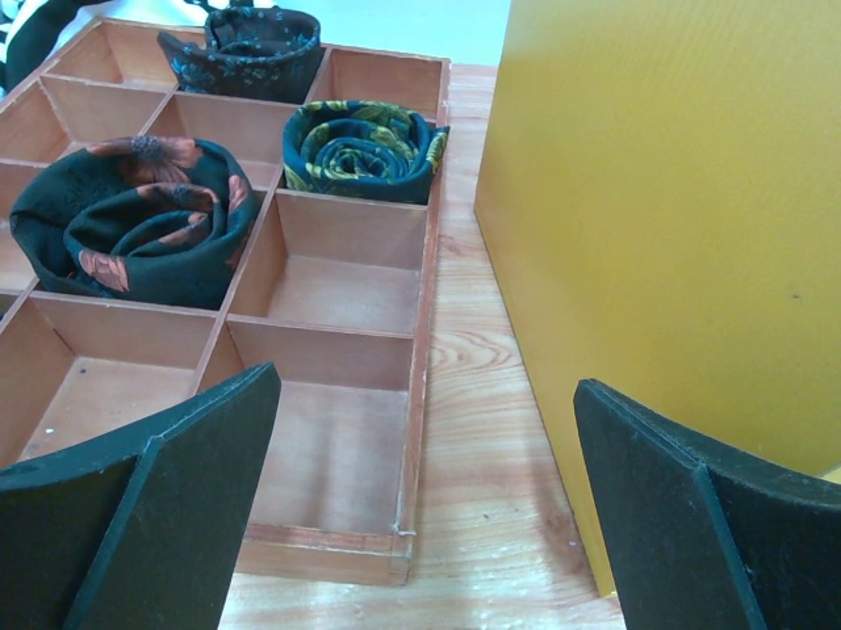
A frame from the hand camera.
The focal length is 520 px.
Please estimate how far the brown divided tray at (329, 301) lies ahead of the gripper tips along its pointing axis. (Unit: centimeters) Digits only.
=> 10.8
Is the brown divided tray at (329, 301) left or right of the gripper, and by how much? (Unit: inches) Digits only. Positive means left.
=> 2.2
